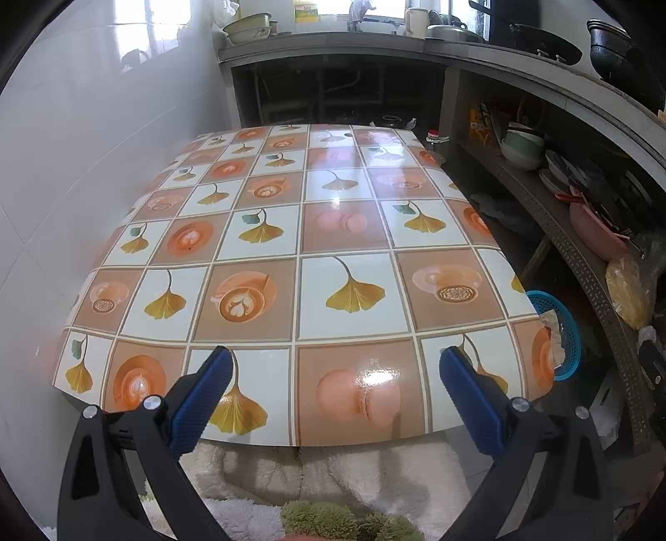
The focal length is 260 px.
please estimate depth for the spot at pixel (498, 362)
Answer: About 17.4 centimeters from the camera.
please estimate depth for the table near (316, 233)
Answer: About 28.4 centimeters from the camera.
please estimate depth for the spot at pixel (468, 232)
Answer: About 27.7 centimeters from the camera.
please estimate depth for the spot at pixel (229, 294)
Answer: About 23.4 centimeters from the camera.
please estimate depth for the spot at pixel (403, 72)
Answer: About 104.3 centimeters from the camera.
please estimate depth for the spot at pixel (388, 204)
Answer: About 31.9 centimeters from the camera.
